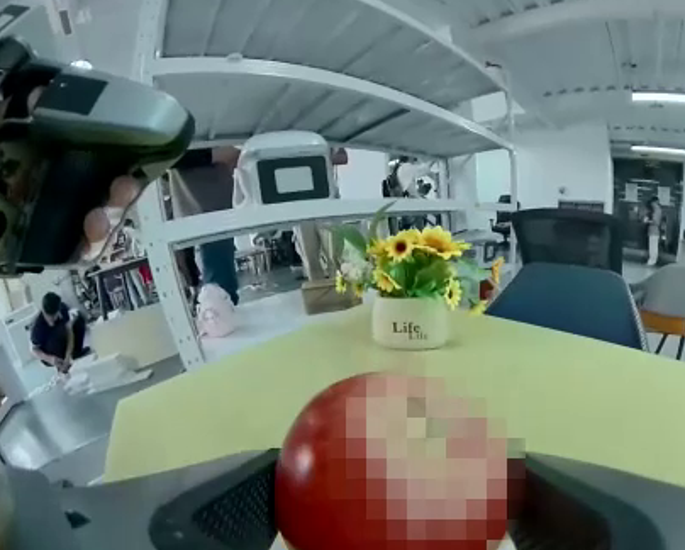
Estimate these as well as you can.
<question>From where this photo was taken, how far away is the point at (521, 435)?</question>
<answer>Roughly 6.2 in.</answer>
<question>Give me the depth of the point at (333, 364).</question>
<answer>Roughly 13.5 in.</answer>
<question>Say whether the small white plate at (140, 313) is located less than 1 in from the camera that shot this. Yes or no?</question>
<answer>I don't see a small white plate.</answer>
